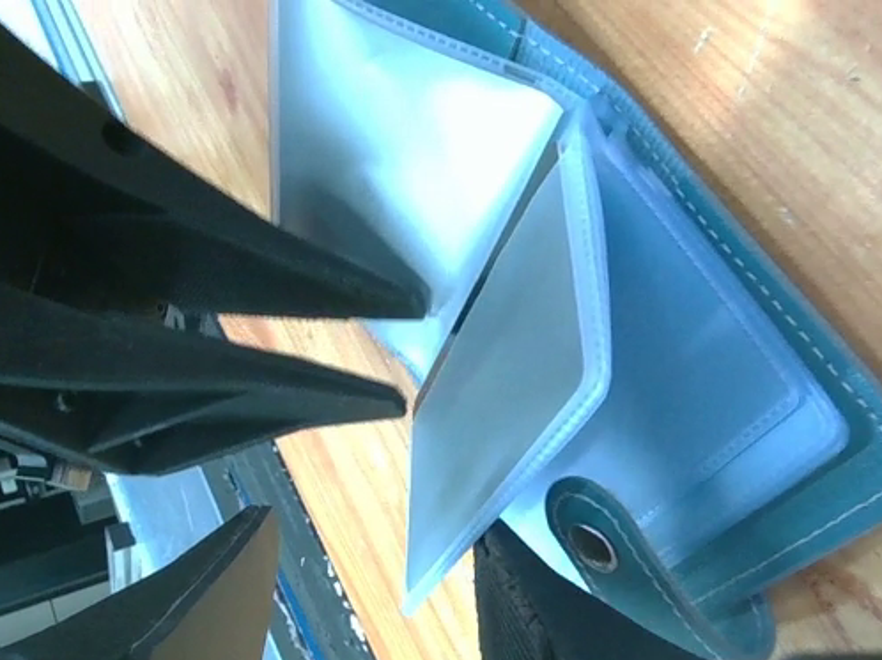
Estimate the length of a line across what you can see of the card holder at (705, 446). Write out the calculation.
Actual size ≈ 15.5 cm
Opposite edges: (274, 70), (773, 643)
Size in the image = √((773 - 274)² + (643 - 70)²) = 760 px
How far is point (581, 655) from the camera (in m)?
0.08
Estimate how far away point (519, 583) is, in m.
0.10
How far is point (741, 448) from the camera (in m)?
0.12
